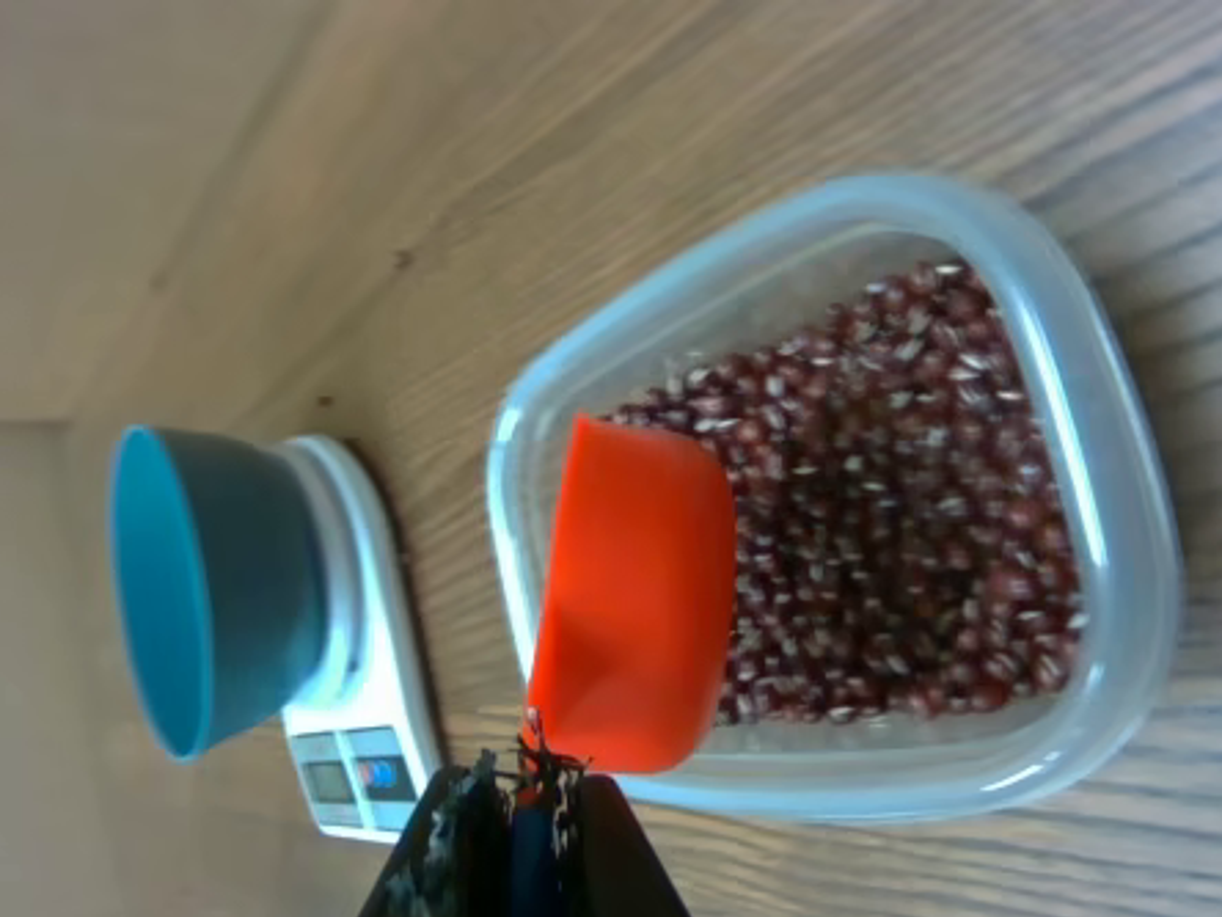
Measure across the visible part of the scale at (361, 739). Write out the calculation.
Actual size ≈ 21.2 cm
Opposite edges: (296, 440), (384, 841)
Size in the image = sqrt((384 - 296)^2 + (841 - 440)^2) = 411 px
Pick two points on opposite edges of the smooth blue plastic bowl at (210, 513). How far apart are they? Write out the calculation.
Actual size ≈ 13.9 cm
Opposite edges: (189, 433), (248, 727)
Size in the image = sqrt((248 - 189)^2 + (727 - 433)^2) = 300 px
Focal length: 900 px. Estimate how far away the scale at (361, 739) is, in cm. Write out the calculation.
Depth = focal length * actual size / size in the image = 900 * 21.2 / 411 = 46.4 cm
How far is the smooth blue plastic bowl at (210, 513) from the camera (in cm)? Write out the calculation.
Depth = focal length * actual size / size in the image = 900 * 13.9 / 300 = 41.7 cm
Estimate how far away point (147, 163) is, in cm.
57.8
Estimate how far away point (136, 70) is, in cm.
49.1
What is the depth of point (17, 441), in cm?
107.2
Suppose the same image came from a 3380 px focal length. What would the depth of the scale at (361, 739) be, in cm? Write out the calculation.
Depth = focal length * actual size / size in the image = 3380 * 21.2 / 411 = 174.3 cm
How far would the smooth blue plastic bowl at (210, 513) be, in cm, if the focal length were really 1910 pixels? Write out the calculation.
Depth = focal length * actual size / size in the image = 1910 * 13.9 / 300 = 88.5 cm
